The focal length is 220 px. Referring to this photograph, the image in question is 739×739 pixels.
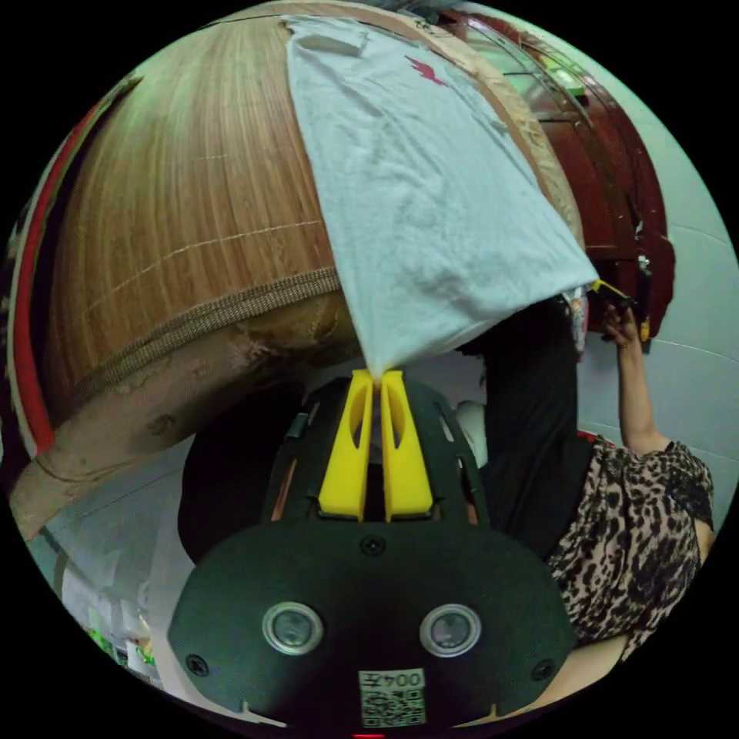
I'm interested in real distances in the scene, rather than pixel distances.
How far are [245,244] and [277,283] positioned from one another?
4.2 centimetres

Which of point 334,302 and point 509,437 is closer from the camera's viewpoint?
point 334,302

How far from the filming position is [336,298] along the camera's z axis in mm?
192

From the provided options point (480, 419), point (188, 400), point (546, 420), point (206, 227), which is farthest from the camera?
point (480, 419)

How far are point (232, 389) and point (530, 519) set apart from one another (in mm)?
497

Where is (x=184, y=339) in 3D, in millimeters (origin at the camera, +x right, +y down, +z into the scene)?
(-134, -26, 119)

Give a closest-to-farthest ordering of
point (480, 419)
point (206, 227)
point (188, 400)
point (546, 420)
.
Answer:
point (206, 227), point (188, 400), point (546, 420), point (480, 419)

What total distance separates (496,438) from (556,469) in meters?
0.202

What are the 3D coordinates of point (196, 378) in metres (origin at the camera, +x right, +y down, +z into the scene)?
(-0.151, 0.002, 0.151)

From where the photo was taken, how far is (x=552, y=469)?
1.037ft

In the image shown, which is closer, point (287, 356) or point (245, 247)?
point (245, 247)

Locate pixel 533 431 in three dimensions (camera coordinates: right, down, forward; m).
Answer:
(0.372, 0.129, 0.410)

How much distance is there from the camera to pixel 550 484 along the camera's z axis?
0.295 m

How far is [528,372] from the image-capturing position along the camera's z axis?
48.8 centimetres

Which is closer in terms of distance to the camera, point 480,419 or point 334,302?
point 334,302

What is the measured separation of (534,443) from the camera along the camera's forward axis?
38.8 centimetres

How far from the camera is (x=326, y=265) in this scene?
6.77 inches

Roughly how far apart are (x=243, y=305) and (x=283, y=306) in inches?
1.30

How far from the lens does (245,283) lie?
5.42 inches

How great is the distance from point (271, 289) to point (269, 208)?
0.237 ft

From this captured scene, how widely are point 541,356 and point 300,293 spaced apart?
1.963 feet

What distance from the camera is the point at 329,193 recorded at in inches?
5.77

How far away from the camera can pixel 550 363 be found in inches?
17.89
